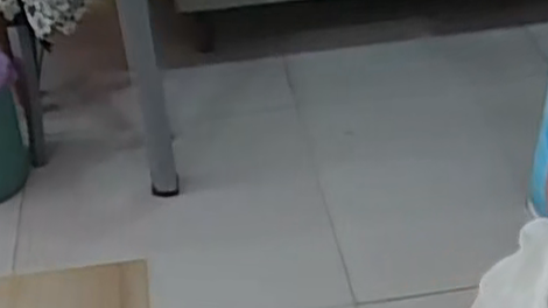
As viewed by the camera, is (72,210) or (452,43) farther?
(452,43)

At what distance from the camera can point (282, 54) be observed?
6.439ft

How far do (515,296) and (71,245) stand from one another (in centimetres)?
132.8

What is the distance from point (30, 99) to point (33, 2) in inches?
9.99

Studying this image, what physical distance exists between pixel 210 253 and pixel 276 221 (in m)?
0.160

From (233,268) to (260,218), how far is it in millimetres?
118

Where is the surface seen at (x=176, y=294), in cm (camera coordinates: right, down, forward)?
(-19.6, 28.2, 162.5)

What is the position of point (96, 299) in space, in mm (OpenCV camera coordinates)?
(-91, 74, 412)

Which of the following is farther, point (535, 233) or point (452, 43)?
point (452, 43)

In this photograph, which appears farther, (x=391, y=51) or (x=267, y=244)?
(x=391, y=51)

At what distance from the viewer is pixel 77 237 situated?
5.089ft

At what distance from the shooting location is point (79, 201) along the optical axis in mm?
1602

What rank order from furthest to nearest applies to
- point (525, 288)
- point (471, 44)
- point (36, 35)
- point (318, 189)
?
point (471, 44) → point (318, 189) → point (36, 35) → point (525, 288)

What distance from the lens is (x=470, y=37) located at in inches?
82.03

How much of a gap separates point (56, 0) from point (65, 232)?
43.2 cm

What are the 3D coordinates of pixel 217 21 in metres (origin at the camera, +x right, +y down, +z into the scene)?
(-0.148, -0.343, 2.145)

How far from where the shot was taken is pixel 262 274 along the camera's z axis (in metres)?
1.673

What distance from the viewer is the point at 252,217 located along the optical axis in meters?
1.653

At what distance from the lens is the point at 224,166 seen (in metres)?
1.669

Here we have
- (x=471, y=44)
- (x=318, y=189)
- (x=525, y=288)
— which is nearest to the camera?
(x=525, y=288)

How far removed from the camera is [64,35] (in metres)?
1.550

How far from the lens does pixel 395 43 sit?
80.63 inches

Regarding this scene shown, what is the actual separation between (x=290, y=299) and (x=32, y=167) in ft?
1.972
